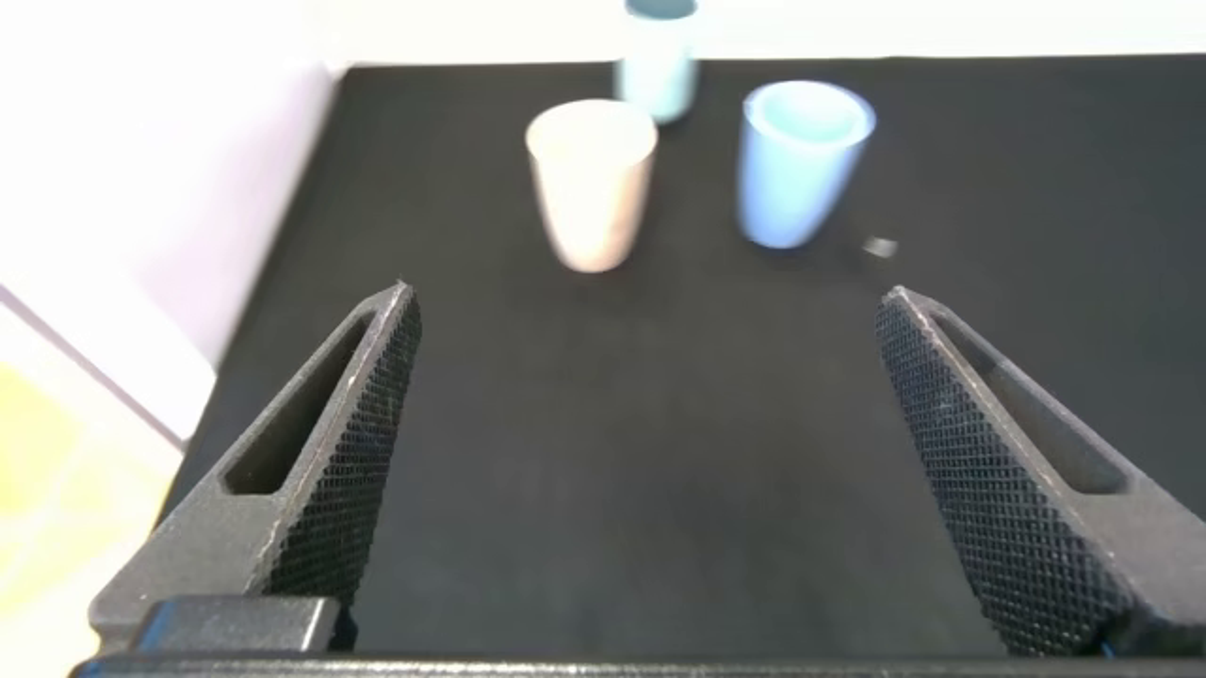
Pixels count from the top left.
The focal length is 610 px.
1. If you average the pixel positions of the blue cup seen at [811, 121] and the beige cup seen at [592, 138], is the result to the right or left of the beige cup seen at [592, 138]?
right
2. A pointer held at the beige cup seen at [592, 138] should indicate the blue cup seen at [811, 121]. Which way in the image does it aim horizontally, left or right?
right
